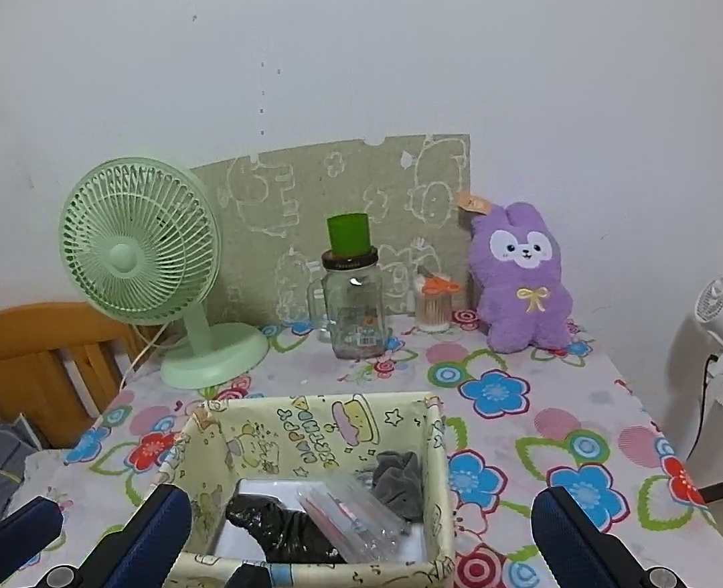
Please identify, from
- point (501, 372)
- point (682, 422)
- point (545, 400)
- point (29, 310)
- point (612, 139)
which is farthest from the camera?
point (682, 422)

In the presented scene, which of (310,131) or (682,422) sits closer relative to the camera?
(310,131)

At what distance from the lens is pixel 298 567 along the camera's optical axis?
6.61 inches

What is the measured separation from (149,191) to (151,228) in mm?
41

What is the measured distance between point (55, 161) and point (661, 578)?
871mm

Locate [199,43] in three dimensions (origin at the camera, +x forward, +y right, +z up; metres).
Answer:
(0.519, -0.241, 0.400)

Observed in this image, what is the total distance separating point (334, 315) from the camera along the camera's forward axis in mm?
522

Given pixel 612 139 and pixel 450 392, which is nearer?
pixel 450 392

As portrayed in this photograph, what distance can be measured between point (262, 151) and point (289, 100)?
0.088 m

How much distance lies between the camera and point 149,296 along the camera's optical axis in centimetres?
43.7

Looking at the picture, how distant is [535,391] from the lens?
1.422 feet

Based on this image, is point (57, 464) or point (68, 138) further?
point (68, 138)

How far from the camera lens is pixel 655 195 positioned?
56.5cm

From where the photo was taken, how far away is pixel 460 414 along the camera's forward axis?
16.26 inches

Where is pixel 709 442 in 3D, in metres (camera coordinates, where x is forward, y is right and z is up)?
(0.761, 0.944, -0.339)

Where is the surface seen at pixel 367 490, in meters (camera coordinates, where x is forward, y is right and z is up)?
(0.270, 0.005, -0.139)

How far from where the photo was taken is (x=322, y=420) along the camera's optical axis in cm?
30.7

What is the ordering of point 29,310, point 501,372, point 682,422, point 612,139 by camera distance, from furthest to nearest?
point 682,422 > point 29,310 > point 612,139 > point 501,372

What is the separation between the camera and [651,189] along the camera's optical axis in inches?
22.14

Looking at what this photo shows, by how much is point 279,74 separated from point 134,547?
2.014 ft

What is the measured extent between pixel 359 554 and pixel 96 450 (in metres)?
0.384

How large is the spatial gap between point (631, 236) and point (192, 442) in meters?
0.705

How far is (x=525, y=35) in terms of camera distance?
497 millimetres
